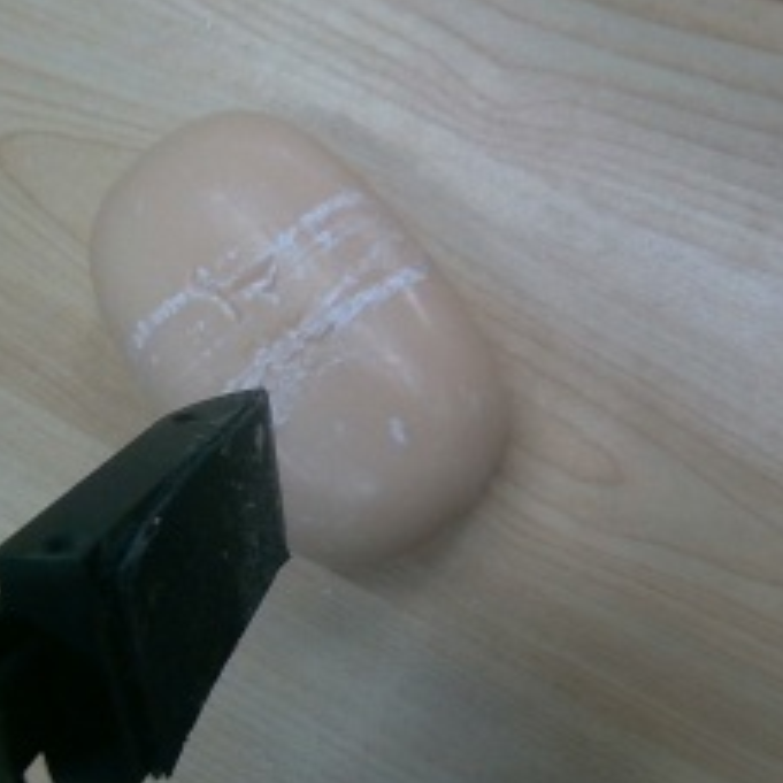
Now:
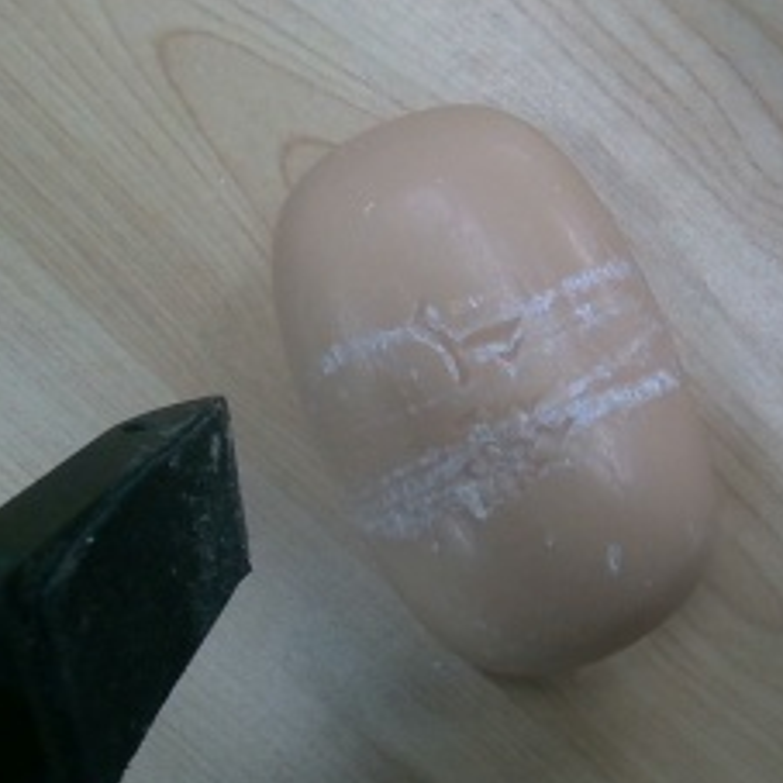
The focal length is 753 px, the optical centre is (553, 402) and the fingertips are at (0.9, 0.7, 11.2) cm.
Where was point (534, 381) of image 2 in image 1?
[294, 302]
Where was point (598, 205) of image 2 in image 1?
[331, 157]
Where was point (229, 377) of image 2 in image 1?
[104, 396]
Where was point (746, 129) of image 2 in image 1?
[467, 70]
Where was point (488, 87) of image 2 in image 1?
[253, 105]
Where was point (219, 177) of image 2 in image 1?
[61, 239]
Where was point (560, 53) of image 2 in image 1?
[301, 60]
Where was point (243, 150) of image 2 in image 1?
[75, 211]
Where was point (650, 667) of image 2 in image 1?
[507, 545]
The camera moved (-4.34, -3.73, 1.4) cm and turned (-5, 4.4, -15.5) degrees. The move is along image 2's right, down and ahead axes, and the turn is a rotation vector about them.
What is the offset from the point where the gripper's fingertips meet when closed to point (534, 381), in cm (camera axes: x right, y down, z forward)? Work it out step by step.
In image 1: (294, 302)
Lens distortion: small
Without the rotation = (294, 302) rotated by (5, -4.4, 15.5) degrees = (270, 154)
Disparity in x = 270 - 534 = -264 px
Pixels from centre = 270 - 553 = -283 px
Depth = (focal length * move right - pixels from centre * move ahead) / disparity = (753 * (-4.34) - (-283) * 1.4) / (-264) = (-3268.02 - (-396.2)) / (-264) = -2871.82 / (-264) = 10.9 cm
Right of the camera = (x - centre x) * depth / focal length = (534 - 553) * 10.9 / 753 = -0.3 cm
Down from the camera = (y - centre y) * depth / focal length = (381 - 402) * 10.9 / 753 = -0.3 cm
Offset = (right, down, depth) - fingertips = (-0.3, -0.3, 10.9) - (0.9, 0.7, 11.2) = (-1.2, -1.0, -0.3) cm
Between the fingers? maybe
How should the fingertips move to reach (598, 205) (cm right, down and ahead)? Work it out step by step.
In image 1: (331, 157)
Lens distortion: small
Without the rotation = (331, 157) rotated by (5, -4.4, 15.5) degrees = (346, 14)
Disparity in x = 346 - 598 = -252 px
Pixels from centre = 346 - 553 = -207 px
Depth = (focal length * move right - pixels from centre * move ahead) / disparity = (753 * (-4.34) - (-207) * 1.4) / (-252) = (-3268.02 - (-289.8)) / (-252) = -2978.22 / (-252) = 11.8 cm
Right of the camera = (x - centre x) * depth / focal length = (598 - 553) * 11.8 / 753 = 0.7 cm
Down from the camera = (y - centre y) * depth / focal length = (205 - 402) * 11.8 / 753 = -3.1 cm
Offset = (right, down, depth) - fingertips = (0.7, -3.1, 11.8) - (0.9, 0.7, 11.2) = (-0.2, -3.8, 0.6) cm
Between the fingers? no
